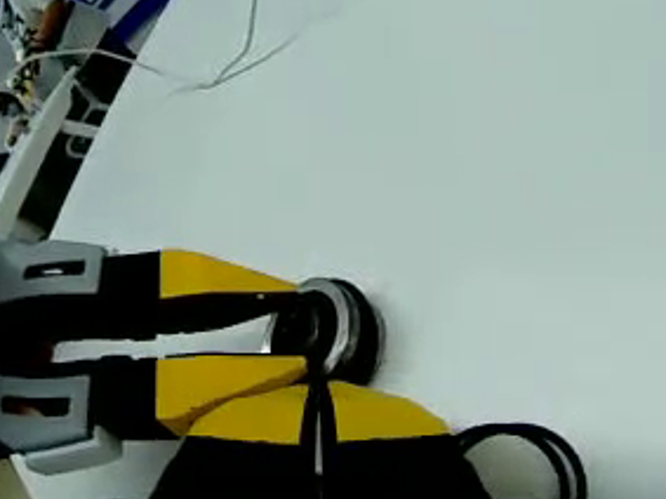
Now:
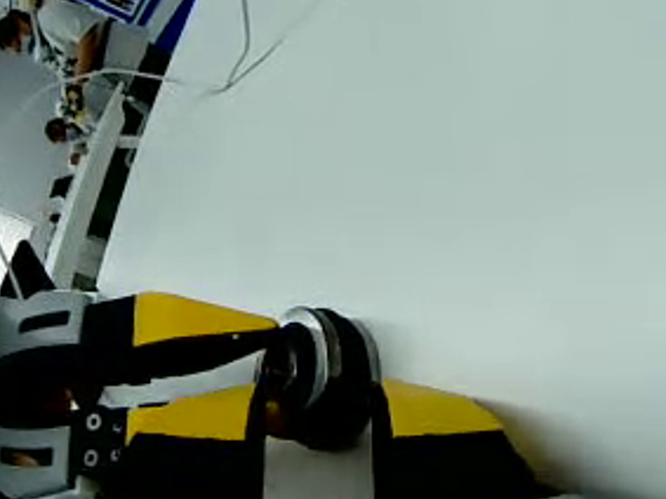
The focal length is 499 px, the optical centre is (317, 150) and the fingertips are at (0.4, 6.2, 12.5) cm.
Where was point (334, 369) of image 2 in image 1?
[353, 335]
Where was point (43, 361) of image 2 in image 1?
[55, 308]
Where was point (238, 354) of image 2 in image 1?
[256, 314]
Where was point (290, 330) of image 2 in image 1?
[311, 297]
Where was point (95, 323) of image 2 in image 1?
[113, 275]
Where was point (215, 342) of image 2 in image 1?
[240, 300]
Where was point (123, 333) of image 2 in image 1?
[148, 285]
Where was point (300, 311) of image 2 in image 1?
[319, 281]
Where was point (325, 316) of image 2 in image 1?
[344, 287]
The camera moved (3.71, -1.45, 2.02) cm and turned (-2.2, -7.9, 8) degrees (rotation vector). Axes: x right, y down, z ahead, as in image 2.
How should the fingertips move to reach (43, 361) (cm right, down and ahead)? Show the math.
Same point in image 1: (55, 308)
Lens distortion: too large to triangulate
Depth ≈ 14.3 cm
Right of the camera ≈ -9.5 cm
Down from the camera ≈ 7.3 cm
Offset = (right, down, depth) − fingertips = (-9.5, 7.3, 14.3) − (0.4, 6.2, 12.5) = (-9.9, 1.1, 1.8) cm
Between the fingers? no
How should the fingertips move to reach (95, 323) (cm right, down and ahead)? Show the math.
Same point in image 1: (113, 275)
Lens distortion: too large to triangulate
Depth ≈ 14.6 cm
Right of the camera ≈ -7.3 cm
Down from the camera ≈ 5.7 cm
Offset = (right, down, depth) − fingertips = (-7.3, 5.7, 14.6) − (0.4, 6.2, 12.5) = (-7.7, -0.5, 2.1) cm
Between the fingers? no
